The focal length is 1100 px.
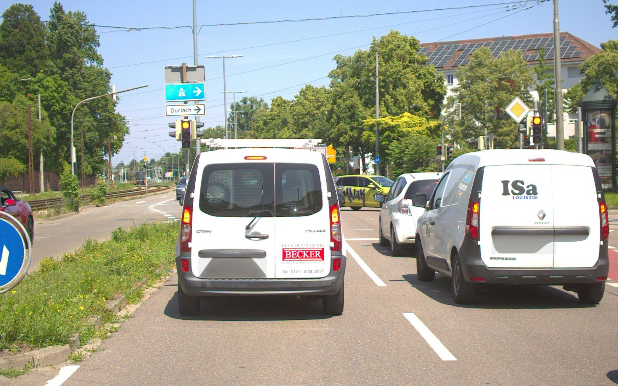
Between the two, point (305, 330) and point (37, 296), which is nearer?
point (305, 330)

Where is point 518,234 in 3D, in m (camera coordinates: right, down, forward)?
(2.32, 0.50, 12.08)

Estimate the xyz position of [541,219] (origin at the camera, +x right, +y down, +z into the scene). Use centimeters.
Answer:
(258, 34, 1211)

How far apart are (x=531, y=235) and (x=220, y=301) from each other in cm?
344

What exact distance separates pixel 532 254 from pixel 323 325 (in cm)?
261

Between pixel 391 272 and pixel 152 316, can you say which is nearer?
pixel 152 316

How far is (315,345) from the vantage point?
32.0 feet

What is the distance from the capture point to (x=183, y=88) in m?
32.9

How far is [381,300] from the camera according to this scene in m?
13.2

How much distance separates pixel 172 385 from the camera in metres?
7.99

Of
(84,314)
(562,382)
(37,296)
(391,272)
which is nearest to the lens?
(562,382)

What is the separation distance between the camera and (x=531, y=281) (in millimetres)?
12053

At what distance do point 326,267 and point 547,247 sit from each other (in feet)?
8.78

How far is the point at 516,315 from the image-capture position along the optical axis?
11.9 metres

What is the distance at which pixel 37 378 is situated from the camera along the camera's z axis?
340 inches

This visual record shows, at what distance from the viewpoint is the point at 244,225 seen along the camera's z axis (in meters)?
11.1

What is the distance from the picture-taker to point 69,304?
11.0 meters

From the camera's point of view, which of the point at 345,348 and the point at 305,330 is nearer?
the point at 345,348

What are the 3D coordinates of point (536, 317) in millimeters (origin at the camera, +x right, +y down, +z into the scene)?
(2425, 1349, 11662)

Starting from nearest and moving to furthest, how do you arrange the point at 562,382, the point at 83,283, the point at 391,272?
the point at 562,382 < the point at 83,283 < the point at 391,272

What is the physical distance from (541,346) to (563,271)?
2.43 metres

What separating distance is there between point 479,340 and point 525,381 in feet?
6.67

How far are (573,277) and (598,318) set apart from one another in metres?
0.68
